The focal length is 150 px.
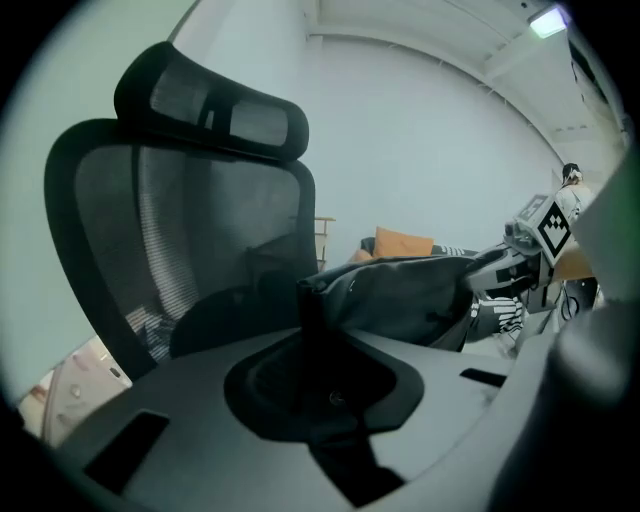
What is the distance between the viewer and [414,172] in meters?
1.207

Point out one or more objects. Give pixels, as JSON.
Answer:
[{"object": "strap", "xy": [312, 321]}]

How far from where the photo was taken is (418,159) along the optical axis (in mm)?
1162

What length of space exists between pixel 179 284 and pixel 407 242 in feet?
4.647

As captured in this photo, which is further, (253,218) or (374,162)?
(374,162)

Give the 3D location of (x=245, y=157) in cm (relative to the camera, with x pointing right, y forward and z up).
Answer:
(-15.8, 27.2, 20.9)

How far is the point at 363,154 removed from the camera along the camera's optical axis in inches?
46.81

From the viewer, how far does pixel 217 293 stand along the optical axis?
0.762 ft

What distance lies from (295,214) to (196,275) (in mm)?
285

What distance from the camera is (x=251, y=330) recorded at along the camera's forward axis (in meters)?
0.269

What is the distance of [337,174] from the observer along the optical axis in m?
1.260

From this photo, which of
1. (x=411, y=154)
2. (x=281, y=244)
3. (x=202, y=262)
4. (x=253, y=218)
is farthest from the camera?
(x=411, y=154)

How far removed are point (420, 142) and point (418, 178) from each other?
370 millimetres

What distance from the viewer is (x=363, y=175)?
1252 mm

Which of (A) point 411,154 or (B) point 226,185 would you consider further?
(A) point 411,154

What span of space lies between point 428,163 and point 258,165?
1.638 m

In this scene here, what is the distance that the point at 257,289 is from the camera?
29.6cm

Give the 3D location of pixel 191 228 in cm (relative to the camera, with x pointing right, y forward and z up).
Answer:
(-20.8, 20.1, 4.4)
